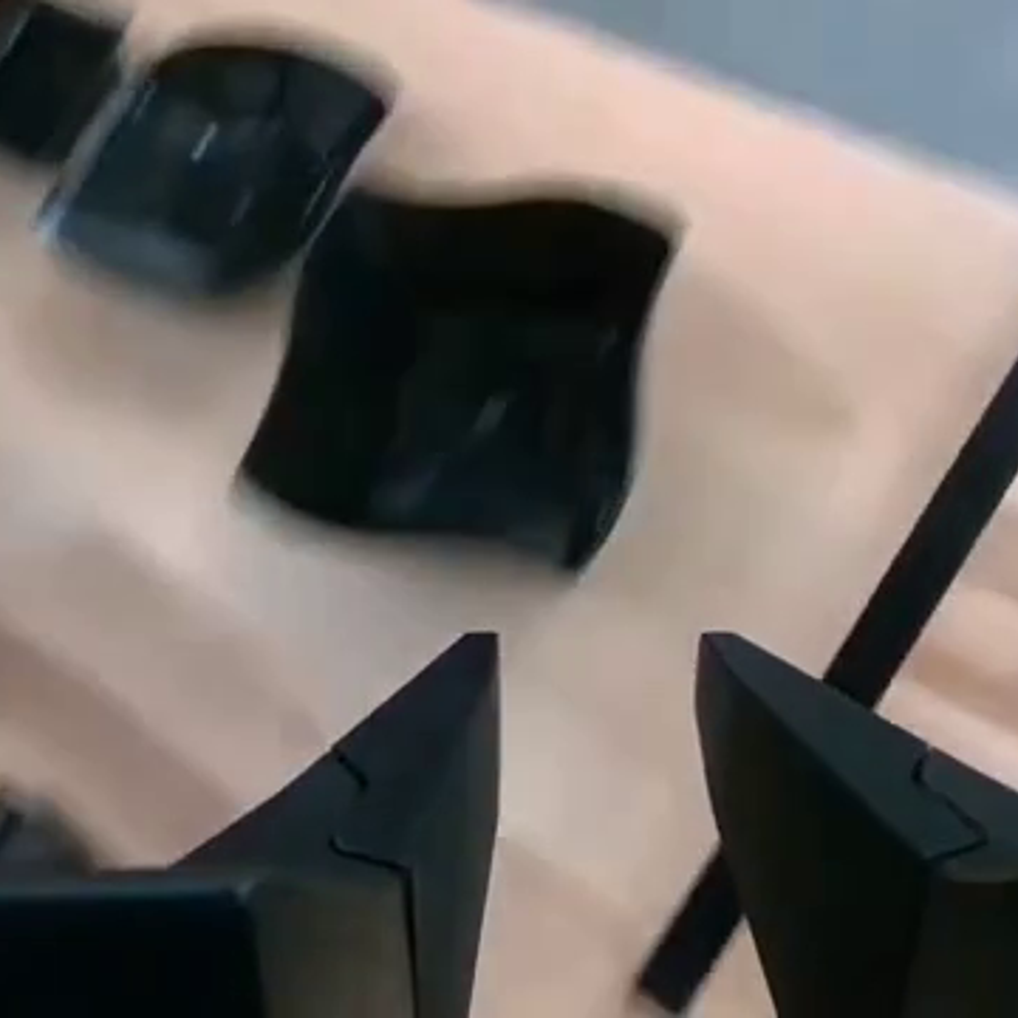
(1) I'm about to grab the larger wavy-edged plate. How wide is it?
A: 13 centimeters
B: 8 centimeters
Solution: B
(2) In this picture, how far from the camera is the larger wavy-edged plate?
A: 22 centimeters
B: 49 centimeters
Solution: A
